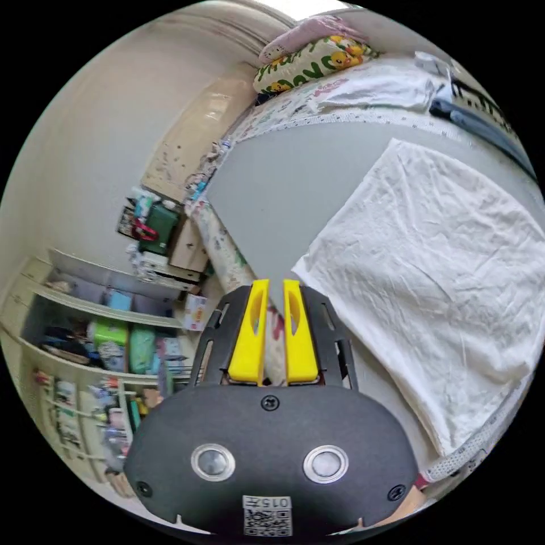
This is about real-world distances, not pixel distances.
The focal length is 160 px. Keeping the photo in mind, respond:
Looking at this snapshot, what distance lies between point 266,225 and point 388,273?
342mm

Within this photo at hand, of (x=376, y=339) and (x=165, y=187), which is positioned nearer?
(x=376, y=339)

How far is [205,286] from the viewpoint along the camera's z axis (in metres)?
2.066

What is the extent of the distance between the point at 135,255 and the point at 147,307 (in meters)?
1.187

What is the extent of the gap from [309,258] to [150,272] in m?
2.022

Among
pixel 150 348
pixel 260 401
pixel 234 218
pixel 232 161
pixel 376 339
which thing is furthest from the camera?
pixel 150 348

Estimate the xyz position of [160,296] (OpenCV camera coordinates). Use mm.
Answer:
(-1993, 327, 2391)

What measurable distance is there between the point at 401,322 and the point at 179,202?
2328 millimetres

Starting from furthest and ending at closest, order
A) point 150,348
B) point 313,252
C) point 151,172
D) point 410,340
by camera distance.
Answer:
1. point 150,348
2. point 151,172
3. point 313,252
4. point 410,340

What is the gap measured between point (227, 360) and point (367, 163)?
396 mm

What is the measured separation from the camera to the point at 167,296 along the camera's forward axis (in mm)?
2435

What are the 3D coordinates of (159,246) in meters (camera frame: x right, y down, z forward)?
(-1.438, -0.401, 1.674)

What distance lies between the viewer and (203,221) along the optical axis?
101.6cm

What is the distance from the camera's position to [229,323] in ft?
0.270

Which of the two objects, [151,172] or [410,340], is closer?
[410,340]

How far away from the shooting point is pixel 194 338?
6.650 ft

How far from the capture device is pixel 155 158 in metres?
1.322

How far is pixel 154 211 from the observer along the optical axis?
144.7 centimetres

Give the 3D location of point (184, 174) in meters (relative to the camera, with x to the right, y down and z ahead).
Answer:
(-1.128, -1.309, 1.563)

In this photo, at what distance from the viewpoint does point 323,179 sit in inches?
12.93

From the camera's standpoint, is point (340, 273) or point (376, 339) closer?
point (376, 339)

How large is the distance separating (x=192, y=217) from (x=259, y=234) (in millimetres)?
1209

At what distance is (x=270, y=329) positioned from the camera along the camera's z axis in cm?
36.9
